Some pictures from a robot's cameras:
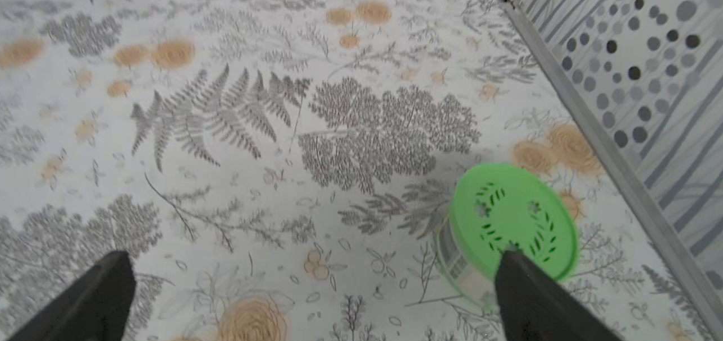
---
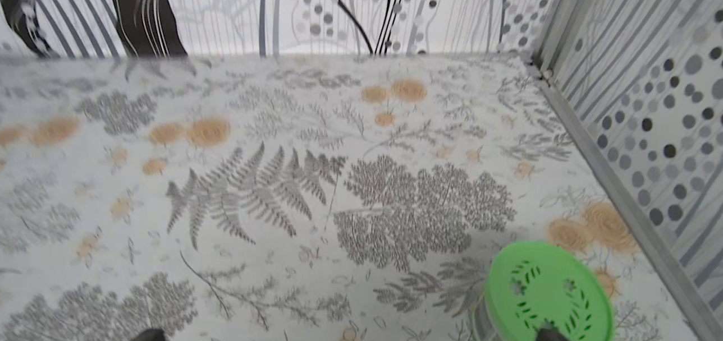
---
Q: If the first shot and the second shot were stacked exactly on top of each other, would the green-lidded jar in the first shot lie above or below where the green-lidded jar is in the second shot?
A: Above
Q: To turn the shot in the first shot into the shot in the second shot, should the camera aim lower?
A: No
